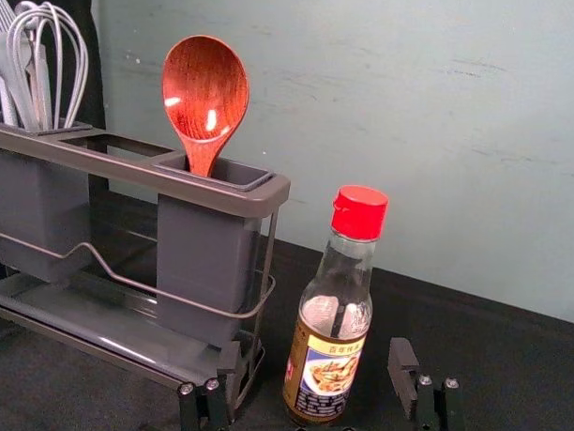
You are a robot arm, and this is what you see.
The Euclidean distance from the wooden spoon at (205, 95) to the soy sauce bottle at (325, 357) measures 7 in.
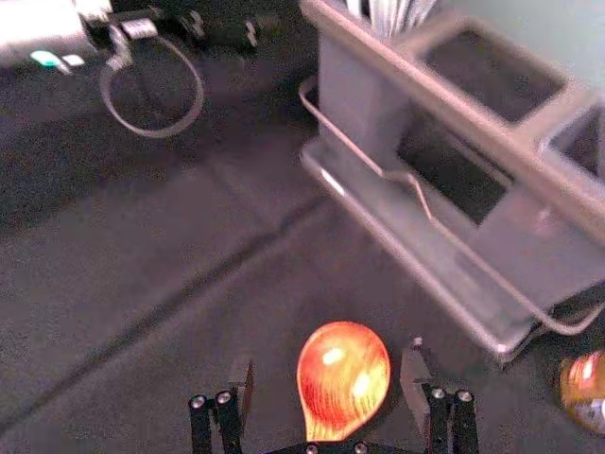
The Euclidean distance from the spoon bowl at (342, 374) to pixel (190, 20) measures 11 in.
